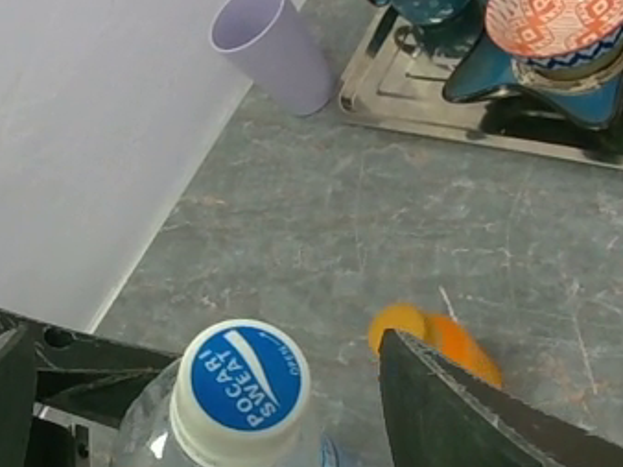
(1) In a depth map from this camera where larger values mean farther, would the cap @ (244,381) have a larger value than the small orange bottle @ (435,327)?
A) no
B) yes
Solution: A)
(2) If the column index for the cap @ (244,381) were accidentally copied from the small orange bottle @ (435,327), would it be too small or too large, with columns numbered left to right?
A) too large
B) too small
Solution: A)
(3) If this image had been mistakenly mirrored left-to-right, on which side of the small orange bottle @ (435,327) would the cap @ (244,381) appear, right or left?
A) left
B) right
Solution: B)
